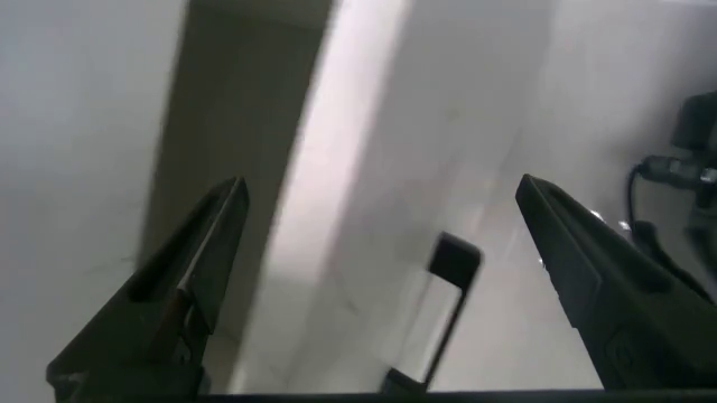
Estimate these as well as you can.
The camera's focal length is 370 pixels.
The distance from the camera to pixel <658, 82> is 52.3 centimeters.
